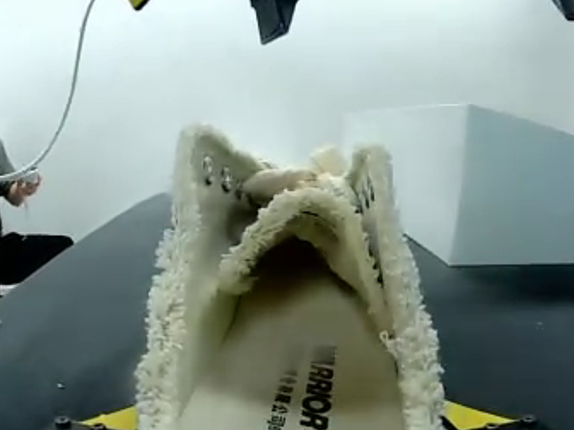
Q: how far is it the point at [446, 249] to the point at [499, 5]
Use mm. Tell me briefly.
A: From the point at [446, 249] to the point at [499, 5] it is 1685 mm.
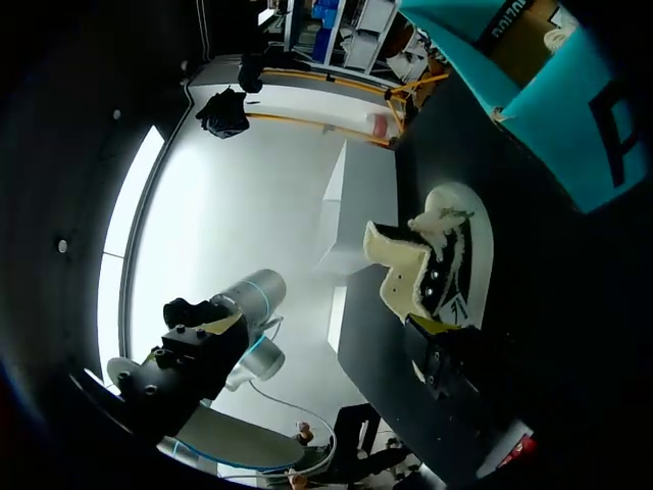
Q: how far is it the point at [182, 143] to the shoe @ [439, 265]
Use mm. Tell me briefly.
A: From the point at [182, 143] to the shoe @ [439, 265] it is 2510 mm.
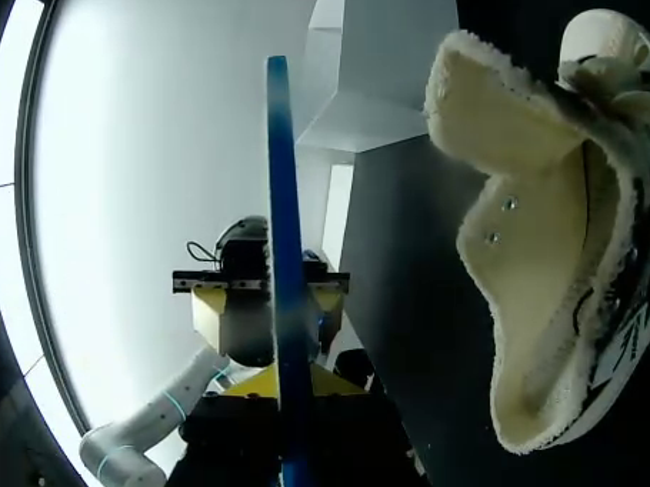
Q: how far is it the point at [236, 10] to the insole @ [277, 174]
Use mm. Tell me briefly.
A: From the point at [236, 10] to the insole @ [277, 174] it is 1688 mm.
